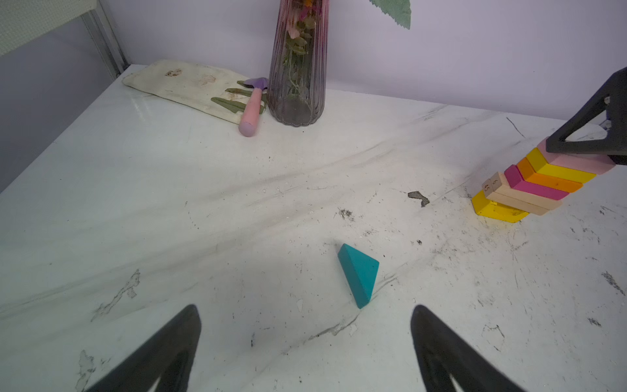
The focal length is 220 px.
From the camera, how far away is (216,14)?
0.416 m

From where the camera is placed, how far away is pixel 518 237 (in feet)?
1.016

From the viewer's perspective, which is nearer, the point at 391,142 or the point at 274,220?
the point at 274,220

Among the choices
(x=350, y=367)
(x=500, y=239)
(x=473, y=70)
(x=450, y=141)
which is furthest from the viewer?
(x=473, y=70)

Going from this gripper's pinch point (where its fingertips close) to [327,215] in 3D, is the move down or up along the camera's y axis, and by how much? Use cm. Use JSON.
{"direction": "up", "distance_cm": 2.3}

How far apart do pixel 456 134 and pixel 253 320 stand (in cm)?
48.0

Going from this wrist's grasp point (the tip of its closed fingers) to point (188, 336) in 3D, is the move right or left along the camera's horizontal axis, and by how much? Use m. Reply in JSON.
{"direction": "left", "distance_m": 0.046}

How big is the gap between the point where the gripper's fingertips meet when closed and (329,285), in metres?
0.151

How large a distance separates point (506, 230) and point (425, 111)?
278 mm

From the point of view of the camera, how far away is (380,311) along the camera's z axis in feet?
0.750

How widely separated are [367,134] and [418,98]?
0.224 m

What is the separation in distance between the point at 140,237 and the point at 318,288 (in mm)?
201

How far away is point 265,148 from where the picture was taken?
1.152 feet

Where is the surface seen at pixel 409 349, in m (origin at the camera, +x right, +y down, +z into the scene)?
(0.097, 0.140, 0.211)

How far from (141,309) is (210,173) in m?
0.164

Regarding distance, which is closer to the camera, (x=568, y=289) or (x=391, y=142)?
(x=568, y=289)

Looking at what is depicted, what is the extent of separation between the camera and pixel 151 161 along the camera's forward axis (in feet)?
1.008

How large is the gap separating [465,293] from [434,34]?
447 millimetres

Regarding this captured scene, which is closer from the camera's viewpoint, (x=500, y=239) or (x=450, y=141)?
(x=500, y=239)

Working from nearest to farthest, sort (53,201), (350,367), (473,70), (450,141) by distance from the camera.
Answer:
(350,367), (53,201), (450,141), (473,70)

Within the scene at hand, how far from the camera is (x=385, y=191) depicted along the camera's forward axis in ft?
1.079

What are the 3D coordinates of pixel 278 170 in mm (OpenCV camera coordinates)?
(-44, -31, 327)

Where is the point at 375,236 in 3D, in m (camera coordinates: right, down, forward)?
(0.086, 0.052, 0.281)

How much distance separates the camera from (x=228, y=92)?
1.357 ft

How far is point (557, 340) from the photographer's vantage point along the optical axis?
233mm

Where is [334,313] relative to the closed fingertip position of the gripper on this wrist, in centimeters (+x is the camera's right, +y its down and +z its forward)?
(2.8, 6.2, 12.8)

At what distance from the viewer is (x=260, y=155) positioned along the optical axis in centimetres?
34.1
